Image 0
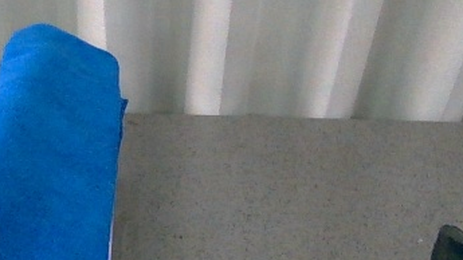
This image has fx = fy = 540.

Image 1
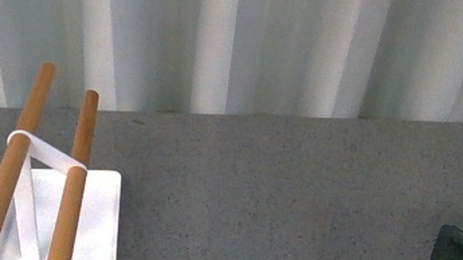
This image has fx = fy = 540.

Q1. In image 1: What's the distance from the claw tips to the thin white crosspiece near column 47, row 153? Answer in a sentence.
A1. I'd put it at 31.3 cm.

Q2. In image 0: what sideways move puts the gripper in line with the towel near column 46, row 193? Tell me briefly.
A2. Around 7.9 cm left.

